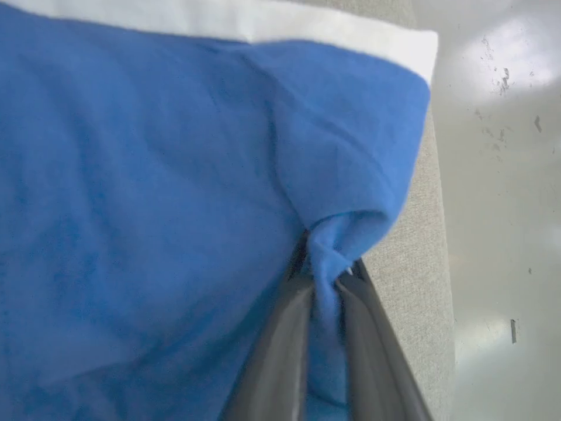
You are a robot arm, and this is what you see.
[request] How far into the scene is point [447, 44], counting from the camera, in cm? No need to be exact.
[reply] 68
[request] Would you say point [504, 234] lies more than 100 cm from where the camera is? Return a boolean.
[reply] false
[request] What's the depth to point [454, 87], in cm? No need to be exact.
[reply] 68
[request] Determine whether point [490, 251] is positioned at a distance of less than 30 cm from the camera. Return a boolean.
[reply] false
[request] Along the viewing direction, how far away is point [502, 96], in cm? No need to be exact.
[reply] 74
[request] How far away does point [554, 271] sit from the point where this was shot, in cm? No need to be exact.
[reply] 75
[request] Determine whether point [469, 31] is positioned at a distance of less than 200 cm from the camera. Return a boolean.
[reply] true
